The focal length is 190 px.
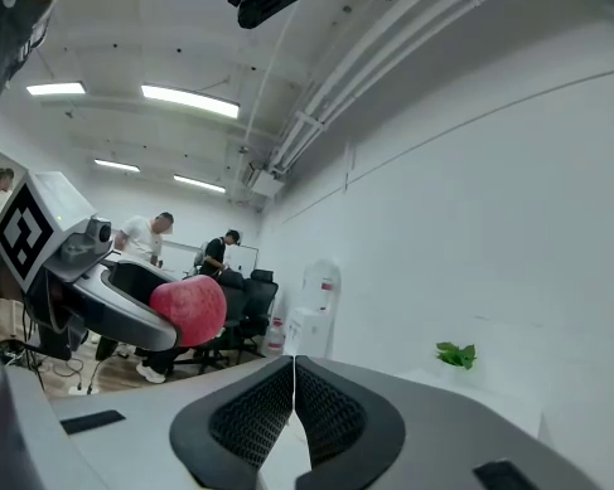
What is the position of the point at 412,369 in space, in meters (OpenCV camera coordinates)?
(0.589, 0.672, 0.837)

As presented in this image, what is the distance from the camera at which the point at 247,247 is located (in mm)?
5390

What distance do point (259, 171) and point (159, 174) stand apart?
3508 mm

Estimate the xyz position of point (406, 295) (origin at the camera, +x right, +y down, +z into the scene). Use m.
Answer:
(0.598, 0.293, 1.036)

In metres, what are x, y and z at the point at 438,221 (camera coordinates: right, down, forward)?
(0.740, -0.146, 0.958)

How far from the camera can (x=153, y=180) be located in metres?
4.452

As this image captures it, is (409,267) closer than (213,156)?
Yes

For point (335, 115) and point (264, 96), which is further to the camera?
point (264, 96)

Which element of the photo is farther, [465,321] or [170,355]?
[170,355]

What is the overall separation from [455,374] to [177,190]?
6.450 meters

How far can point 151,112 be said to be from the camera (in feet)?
8.097

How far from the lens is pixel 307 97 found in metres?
1.990

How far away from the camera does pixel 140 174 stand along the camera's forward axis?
4.197 metres

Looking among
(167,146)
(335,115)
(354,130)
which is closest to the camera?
(335,115)

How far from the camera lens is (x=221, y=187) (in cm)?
412.1

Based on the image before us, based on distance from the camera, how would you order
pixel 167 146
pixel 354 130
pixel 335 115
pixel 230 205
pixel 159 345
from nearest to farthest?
pixel 159 345, pixel 335 115, pixel 354 130, pixel 167 146, pixel 230 205

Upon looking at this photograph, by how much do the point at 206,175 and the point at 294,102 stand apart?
10.584 ft

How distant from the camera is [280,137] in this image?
109.87 inches

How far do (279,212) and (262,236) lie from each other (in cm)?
123.2

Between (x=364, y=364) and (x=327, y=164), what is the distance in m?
2.330

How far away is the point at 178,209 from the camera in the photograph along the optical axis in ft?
15.629

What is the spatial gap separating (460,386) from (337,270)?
1.280m

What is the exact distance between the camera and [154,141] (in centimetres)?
326.2
